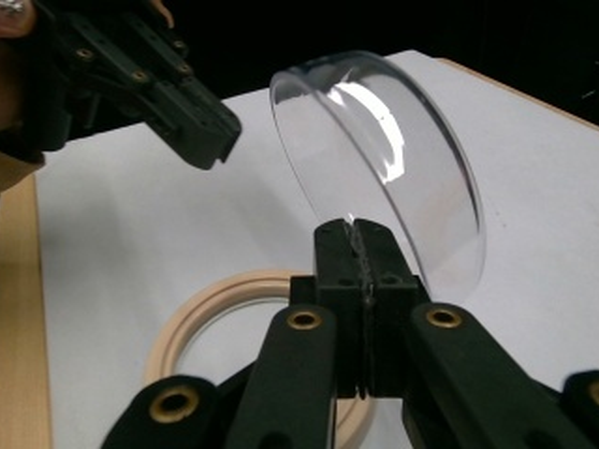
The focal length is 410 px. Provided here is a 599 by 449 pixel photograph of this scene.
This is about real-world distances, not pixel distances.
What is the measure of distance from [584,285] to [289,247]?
0.658ft

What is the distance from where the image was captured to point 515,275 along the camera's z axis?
267mm

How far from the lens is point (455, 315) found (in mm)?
69

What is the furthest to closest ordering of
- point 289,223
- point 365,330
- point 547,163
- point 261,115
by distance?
point 261,115 → point 547,163 → point 289,223 → point 365,330

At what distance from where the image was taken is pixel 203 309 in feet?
0.512

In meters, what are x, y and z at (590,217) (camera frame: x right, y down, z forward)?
(0.224, -0.005, 0.302)

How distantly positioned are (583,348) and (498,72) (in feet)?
4.902

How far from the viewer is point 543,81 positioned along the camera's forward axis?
1.489 meters

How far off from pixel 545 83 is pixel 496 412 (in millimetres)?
1796

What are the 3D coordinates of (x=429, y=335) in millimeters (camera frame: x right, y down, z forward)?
(21, 18, 64)

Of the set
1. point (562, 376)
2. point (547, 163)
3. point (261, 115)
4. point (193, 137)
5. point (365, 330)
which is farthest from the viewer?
point (261, 115)

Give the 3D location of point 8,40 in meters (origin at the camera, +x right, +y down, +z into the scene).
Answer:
(-0.147, -0.093, 0.210)

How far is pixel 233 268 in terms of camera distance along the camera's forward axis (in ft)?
0.953

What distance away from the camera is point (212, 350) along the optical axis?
0.800ft

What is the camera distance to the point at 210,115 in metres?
0.197

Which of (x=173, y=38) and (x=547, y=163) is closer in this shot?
(x=173, y=38)

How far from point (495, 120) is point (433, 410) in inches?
16.53

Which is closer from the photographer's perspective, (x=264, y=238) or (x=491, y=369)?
(x=491, y=369)

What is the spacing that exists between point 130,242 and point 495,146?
335 millimetres

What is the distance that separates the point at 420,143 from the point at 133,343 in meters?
0.215

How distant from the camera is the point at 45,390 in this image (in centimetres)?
24.5

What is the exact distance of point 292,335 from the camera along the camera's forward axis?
6.6 centimetres

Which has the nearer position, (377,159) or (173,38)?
(377,159)
